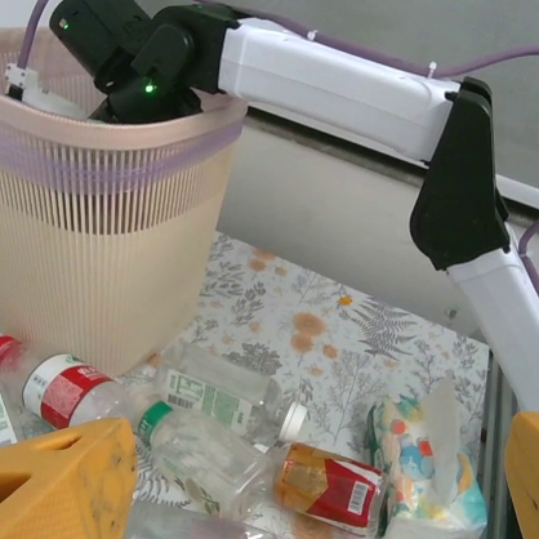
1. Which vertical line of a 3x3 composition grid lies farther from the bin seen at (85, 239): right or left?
right
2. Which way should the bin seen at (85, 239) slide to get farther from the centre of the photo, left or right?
left
